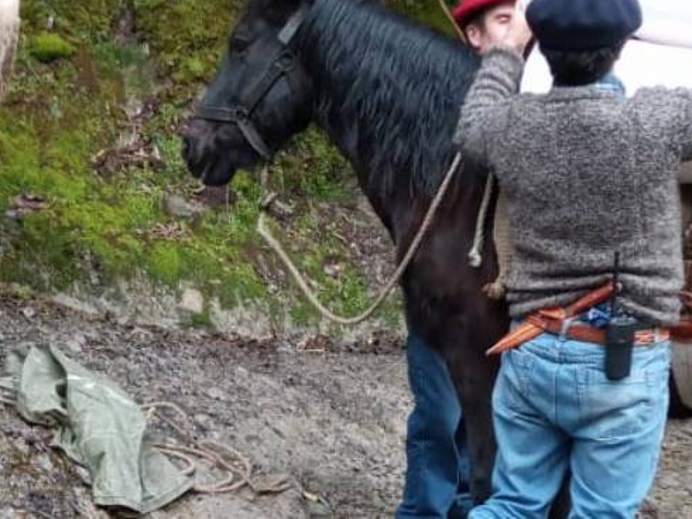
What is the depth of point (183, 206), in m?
6.734
